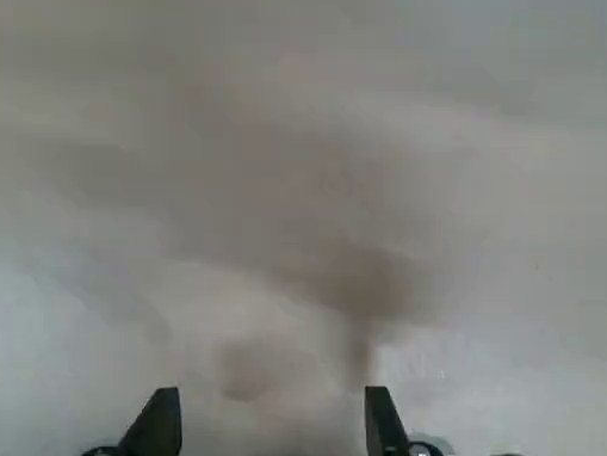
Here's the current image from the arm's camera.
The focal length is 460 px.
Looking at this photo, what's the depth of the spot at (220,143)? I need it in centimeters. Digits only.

15.1

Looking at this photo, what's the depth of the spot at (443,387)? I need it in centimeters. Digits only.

16.1

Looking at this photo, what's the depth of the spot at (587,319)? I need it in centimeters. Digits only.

15.5

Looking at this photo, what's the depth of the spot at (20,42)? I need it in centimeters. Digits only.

14.9

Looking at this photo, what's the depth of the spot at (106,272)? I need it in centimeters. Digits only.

16.0

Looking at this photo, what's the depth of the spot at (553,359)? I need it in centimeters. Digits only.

15.7

